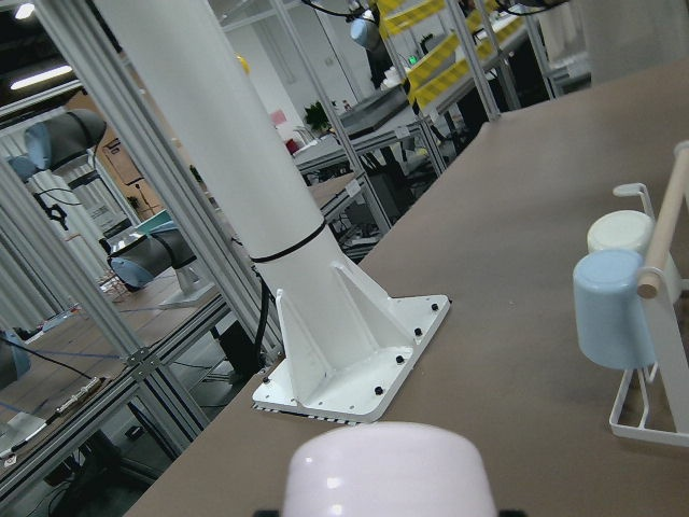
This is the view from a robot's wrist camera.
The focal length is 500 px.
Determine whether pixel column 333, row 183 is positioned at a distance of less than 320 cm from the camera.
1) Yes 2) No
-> 1
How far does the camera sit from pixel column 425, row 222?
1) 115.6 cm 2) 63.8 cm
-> 1
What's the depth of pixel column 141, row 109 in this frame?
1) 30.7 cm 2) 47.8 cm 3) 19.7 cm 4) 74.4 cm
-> 4
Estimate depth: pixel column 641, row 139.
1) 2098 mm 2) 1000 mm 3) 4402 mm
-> 2
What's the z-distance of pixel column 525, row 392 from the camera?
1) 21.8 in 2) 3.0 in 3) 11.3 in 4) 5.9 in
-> 1
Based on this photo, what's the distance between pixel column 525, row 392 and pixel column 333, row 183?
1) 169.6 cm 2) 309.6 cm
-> 1
